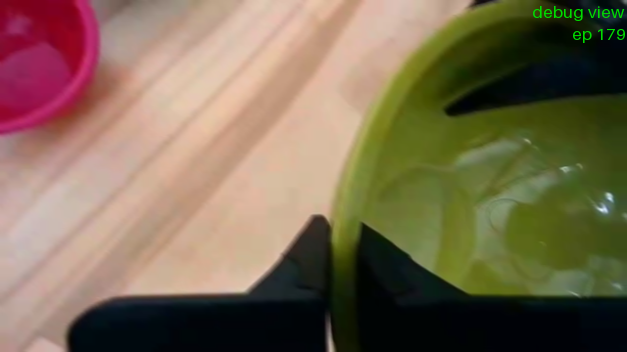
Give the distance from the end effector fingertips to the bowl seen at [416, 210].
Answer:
About 4.7 cm.
